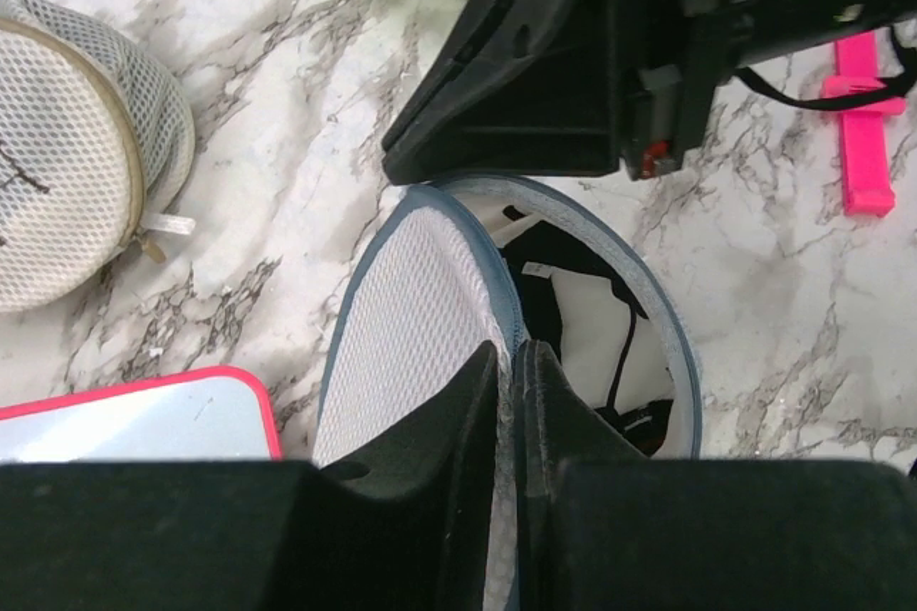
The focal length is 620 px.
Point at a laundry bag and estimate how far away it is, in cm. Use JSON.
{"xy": [63, 130], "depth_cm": 32.9}
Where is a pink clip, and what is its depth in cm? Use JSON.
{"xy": [865, 151], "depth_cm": 38.5}
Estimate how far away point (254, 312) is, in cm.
38.0
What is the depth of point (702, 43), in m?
0.148
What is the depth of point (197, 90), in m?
0.427
